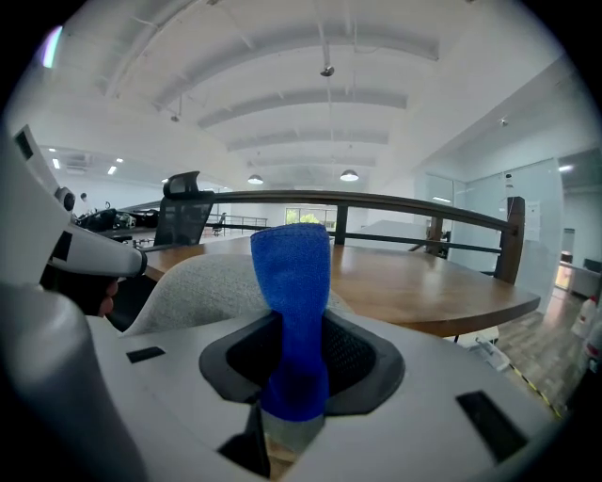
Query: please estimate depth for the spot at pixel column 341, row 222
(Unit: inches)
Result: 30.1 in.
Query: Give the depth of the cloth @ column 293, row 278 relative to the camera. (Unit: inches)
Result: Around 3.4 in.
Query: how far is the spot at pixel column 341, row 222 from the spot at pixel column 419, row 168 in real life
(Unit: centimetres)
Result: 308.6 cm
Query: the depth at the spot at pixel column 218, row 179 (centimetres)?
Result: About 456.6 cm.
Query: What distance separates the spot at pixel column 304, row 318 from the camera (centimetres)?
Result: It's roughly 8.5 cm from the lens.
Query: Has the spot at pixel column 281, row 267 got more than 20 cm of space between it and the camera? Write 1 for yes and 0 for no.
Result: 0
